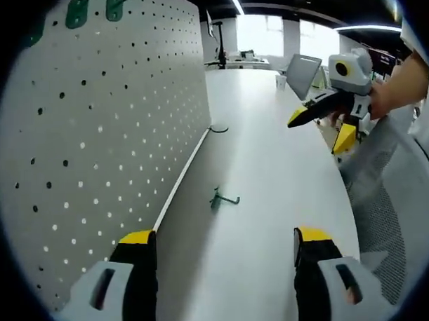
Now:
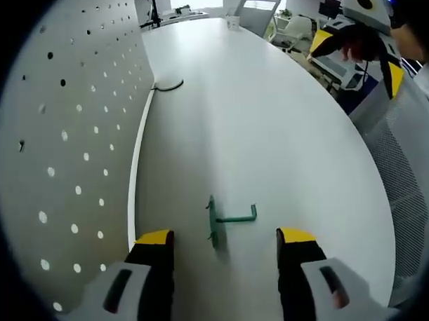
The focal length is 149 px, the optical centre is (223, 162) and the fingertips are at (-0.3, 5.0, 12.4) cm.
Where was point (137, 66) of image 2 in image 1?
[197, 101]
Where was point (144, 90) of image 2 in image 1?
[201, 126]
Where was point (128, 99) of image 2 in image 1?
[185, 126]
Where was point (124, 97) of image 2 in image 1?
[182, 122]
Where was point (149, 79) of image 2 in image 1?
[206, 118]
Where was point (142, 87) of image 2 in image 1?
[199, 122]
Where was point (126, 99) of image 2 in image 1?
[183, 125]
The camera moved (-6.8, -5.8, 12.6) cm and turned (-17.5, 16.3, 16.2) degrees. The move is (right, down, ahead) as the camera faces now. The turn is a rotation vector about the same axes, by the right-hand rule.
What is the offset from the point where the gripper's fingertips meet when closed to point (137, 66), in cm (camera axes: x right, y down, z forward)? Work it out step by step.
Same point in image 1: (197, 101)
Lens distortion: too large to triangulate
Depth ≈ 15.7 cm
Right of the camera ≈ -12.5 cm
Down from the camera ≈ -13.9 cm
From the fingertips = (right, down, depth) − fingertips = (-12.5, -13.9, 15.7) − (-0.3, 5.0, 12.4) = (-12.2, -18.9, 3.3) cm
Between the fingers? no
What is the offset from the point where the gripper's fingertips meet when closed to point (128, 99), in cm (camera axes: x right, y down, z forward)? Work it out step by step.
Same point in image 1: (185, 126)
Lens distortion: too large to triangulate
Depth ≈ 14.0 cm
Right of the camera ≈ -11.5 cm
Down from the camera ≈ -7.6 cm
From the fingertips = (right, down, depth) − fingertips = (-11.5, -7.6, 14.0) − (-0.3, 5.0, 12.4) = (-11.2, -12.6, 1.6) cm
Between the fingers? no
